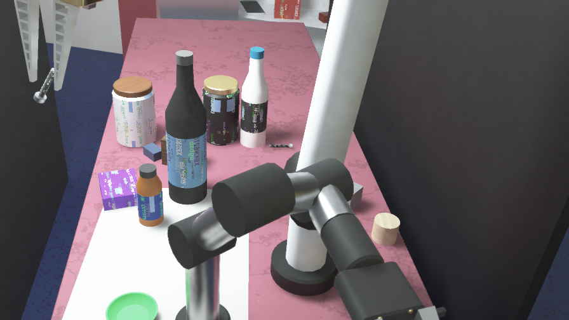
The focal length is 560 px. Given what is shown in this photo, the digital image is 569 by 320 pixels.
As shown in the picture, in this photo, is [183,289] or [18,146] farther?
[18,146]

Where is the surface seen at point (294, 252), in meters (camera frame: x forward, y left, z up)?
(0.907, -0.016, -0.150)

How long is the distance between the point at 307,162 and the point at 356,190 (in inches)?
12.53

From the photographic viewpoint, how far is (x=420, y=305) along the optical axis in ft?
1.808

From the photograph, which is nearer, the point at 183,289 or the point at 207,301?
the point at 207,301

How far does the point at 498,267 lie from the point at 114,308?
607 mm

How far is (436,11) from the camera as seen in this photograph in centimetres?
112.0

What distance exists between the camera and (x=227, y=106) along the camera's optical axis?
4.069ft

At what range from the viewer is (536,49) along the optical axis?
30.95 inches

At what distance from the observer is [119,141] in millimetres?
1259

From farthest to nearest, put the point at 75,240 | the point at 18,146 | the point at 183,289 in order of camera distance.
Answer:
the point at 18,146 > the point at 75,240 > the point at 183,289

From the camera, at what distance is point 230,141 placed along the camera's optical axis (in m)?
1.296

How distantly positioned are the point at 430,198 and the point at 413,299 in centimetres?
63.1

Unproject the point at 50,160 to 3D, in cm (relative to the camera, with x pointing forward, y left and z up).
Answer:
(204.9, 85.9, -0.1)

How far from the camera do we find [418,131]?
121.8cm

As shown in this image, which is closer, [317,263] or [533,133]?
[533,133]

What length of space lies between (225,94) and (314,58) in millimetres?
634

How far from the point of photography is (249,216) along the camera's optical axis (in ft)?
1.854

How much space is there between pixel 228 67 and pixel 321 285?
3.068 ft

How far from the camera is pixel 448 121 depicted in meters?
1.070

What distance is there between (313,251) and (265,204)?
1.121ft

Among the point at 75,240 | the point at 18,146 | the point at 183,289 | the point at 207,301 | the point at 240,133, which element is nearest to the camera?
the point at 207,301

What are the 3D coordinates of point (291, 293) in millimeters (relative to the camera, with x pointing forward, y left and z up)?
(917, -12, -219)
